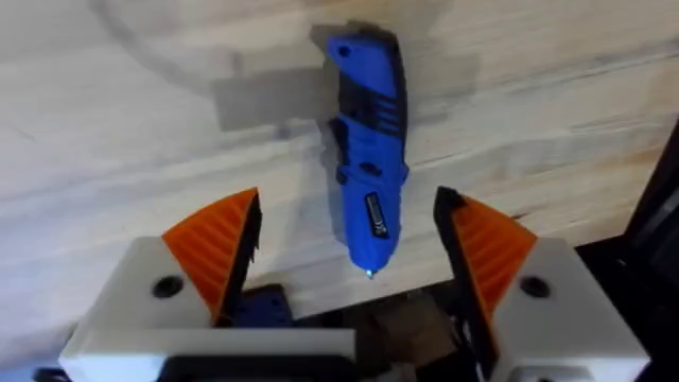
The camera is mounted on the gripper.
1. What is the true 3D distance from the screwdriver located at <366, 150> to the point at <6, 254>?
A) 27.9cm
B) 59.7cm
A)
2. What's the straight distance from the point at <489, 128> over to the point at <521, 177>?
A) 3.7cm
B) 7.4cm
B)
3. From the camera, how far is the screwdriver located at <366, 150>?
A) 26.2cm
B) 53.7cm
A)
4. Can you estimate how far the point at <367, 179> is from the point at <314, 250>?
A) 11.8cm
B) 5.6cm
A)
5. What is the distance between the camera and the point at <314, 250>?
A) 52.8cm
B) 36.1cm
B)
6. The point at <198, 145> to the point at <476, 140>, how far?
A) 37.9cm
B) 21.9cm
B)
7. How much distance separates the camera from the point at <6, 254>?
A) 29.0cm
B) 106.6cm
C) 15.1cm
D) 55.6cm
A)
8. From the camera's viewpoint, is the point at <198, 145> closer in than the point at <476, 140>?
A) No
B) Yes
B)
